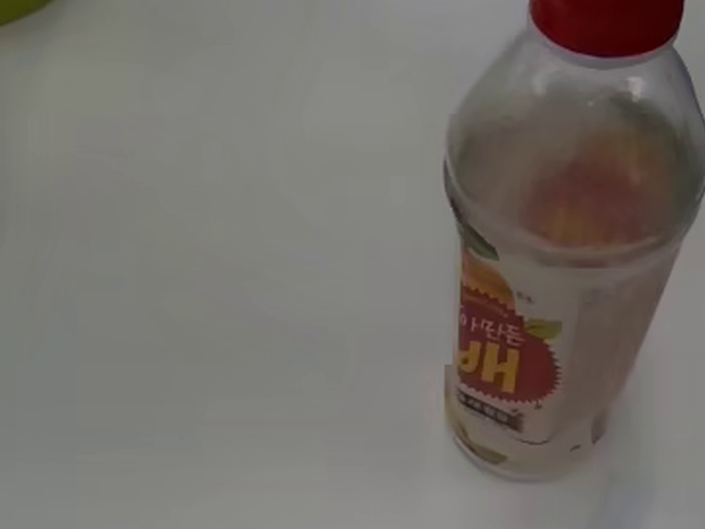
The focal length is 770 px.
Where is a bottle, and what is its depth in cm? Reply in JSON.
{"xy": [568, 189], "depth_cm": 17.7}
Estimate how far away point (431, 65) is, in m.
0.438
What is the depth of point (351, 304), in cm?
35.8
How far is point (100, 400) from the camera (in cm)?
33.6
